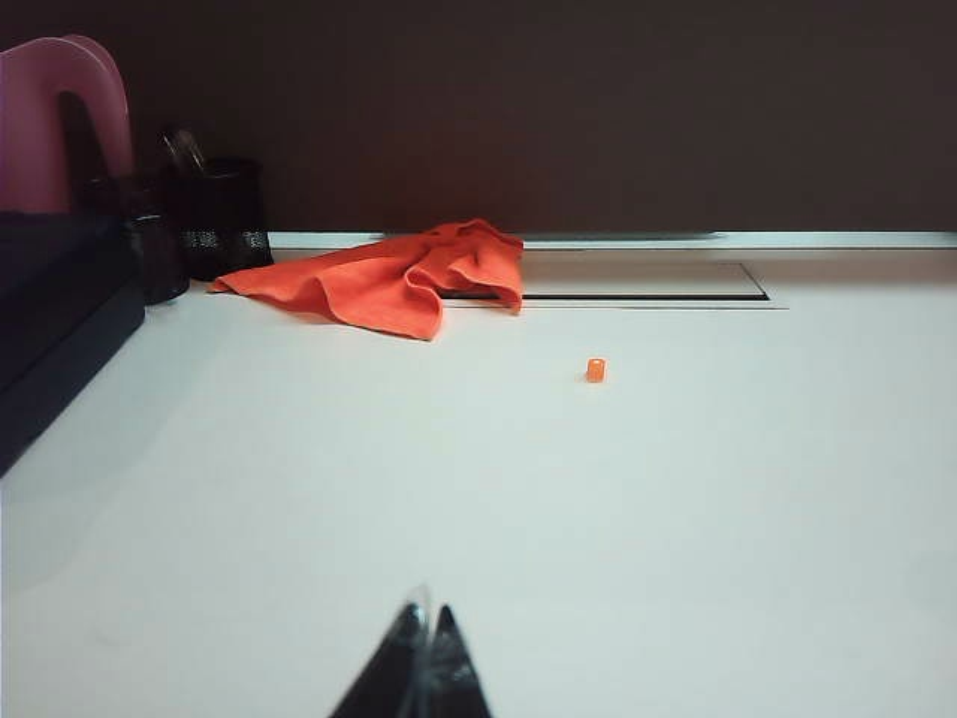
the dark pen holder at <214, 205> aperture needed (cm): 8
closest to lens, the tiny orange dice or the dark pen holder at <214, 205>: tiny orange dice
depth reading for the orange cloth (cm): 59
